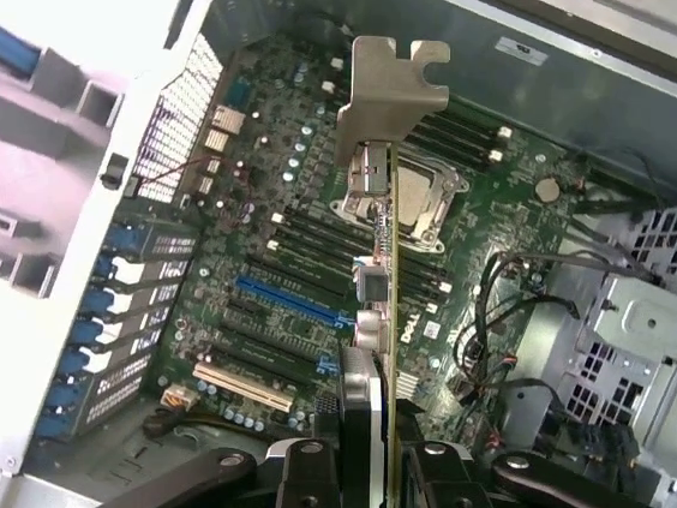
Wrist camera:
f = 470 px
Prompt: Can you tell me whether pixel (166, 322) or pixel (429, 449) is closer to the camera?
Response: pixel (429, 449)

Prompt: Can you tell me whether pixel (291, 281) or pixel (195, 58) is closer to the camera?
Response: pixel (195, 58)

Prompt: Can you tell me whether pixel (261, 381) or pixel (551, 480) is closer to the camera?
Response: pixel (551, 480)

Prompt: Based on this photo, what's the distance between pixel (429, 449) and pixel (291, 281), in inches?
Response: 11.8

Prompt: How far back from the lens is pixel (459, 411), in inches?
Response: 15.7

